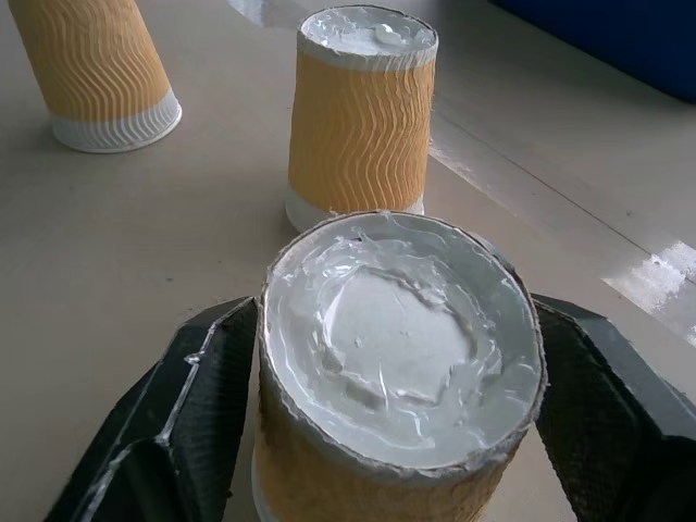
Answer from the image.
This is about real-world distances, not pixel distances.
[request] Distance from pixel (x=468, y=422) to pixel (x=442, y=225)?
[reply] Roughly 0.040 meters.
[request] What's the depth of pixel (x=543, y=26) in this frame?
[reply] Roughly 0.382 meters.
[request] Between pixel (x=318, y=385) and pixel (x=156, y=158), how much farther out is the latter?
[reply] Roughly 0.171 meters.
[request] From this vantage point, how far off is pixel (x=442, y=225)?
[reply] Roughly 0.090 meters.
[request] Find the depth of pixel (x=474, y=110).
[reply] Roughly 0.281 meters.
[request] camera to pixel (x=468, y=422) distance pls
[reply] Roughly 0.069 meters.
